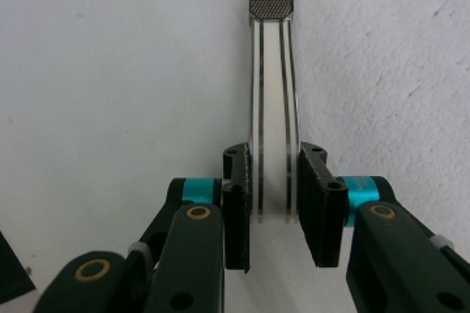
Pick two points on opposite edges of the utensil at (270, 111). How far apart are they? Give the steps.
Actual size ≈ 1.5 cm
Endpoints: (251, 111), (295, 111)
Size in pixels = 295 - 251 = 44 px
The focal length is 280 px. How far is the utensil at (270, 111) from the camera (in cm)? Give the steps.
Depth = focal length * actual size / size in pixels = 280 * 1.5 / 44 = 9.5 cm
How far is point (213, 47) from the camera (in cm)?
11.4
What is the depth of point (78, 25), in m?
0.116
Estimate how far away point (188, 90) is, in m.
0.115
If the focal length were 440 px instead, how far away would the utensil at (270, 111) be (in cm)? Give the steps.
Depth = focal length * actual size / size in pixels = 440 * 1.5 / 44 = 15.0 cm
